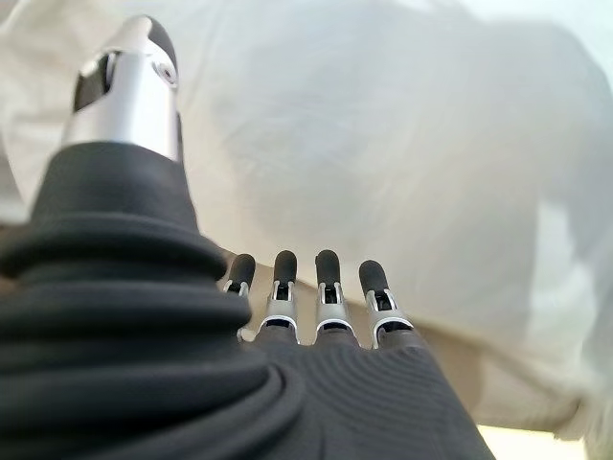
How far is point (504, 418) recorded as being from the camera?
0.272 m

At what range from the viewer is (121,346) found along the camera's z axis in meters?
0.049

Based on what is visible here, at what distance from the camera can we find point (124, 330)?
49 millimetres

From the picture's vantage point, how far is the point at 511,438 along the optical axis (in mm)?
278

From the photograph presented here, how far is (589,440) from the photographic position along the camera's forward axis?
0.263m
